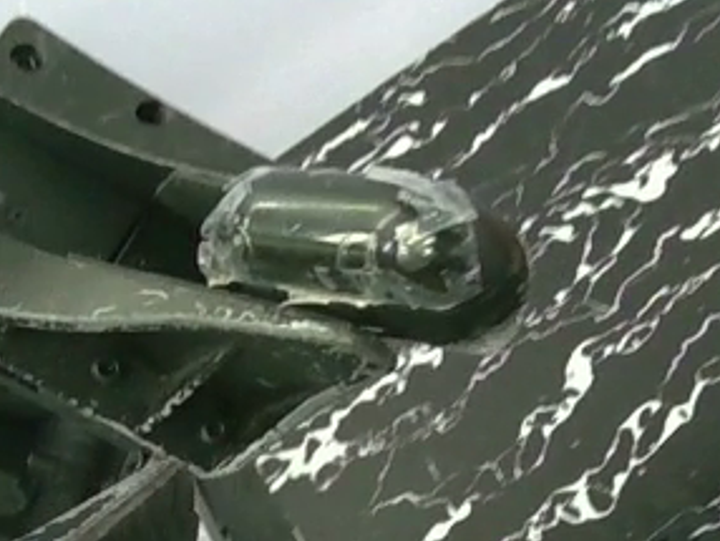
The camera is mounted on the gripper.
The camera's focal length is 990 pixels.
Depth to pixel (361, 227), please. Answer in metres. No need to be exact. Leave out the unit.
0.18
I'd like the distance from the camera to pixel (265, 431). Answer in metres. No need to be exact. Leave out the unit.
0.24
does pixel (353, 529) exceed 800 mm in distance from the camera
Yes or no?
no
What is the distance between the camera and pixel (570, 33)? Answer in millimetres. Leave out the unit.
709
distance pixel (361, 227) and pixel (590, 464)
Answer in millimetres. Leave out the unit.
349
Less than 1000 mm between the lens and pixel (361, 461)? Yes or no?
yes
